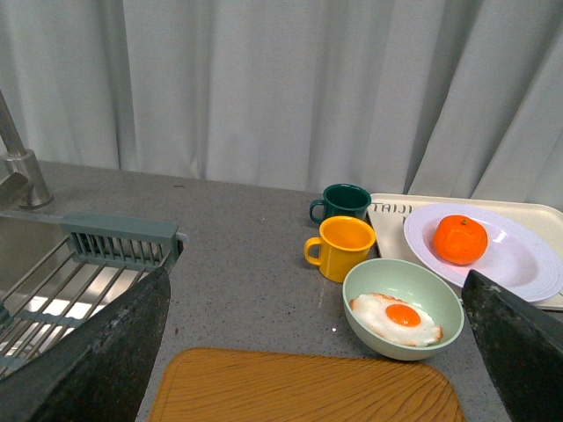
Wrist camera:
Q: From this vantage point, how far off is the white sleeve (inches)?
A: Not in frame.
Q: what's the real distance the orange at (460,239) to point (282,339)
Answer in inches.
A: 11.8in.
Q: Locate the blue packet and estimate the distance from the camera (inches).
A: Blue packet not found.
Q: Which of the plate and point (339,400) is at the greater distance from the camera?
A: The plate.
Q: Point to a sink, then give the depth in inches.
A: (53,289), 21.1in
